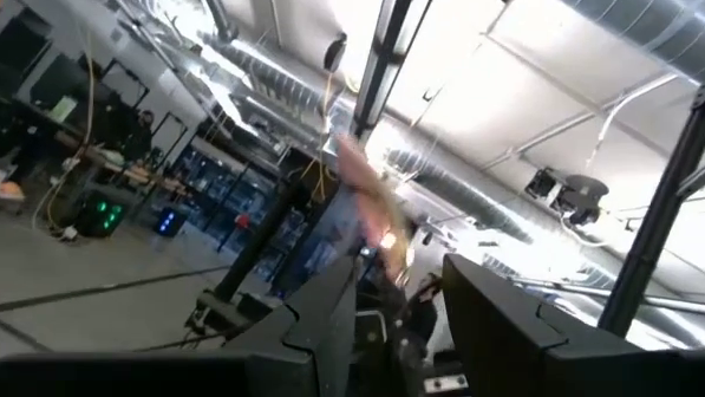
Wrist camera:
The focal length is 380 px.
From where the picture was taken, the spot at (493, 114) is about 329.1 centimeters away.
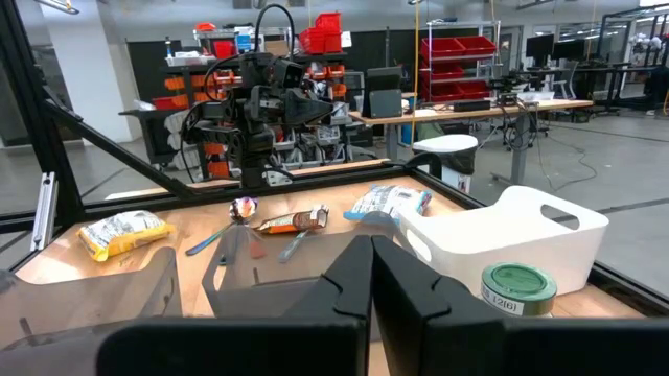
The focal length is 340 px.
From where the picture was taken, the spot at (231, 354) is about 3.5 centimeters away.
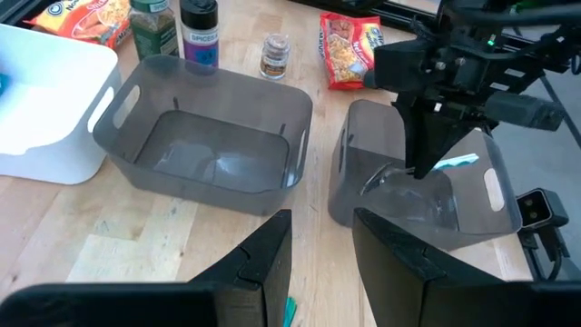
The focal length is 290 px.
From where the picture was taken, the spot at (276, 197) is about 28.8 centimeters away.
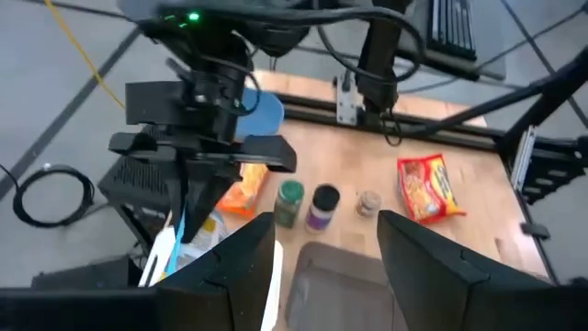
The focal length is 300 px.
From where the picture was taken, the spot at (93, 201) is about 138.3 centimeters away.
